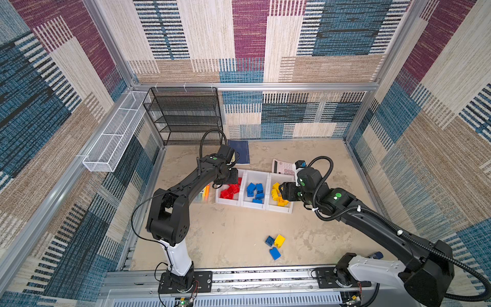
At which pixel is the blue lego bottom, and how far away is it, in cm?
(274, 252), 82.3 cm
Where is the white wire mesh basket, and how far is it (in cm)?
(104, 153), 71.9 cm
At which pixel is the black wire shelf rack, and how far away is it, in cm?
(183, 115), 111.2 cm
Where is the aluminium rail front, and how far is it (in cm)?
(288, 287), 74.1 cm
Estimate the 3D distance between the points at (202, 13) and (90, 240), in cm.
93.4
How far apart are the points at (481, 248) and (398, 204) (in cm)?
30.6
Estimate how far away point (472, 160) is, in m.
0.57
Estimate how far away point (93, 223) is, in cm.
71.5
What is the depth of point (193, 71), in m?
0.91
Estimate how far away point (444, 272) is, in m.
0.43
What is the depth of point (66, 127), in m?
0.61
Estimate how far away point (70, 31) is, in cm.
62.9
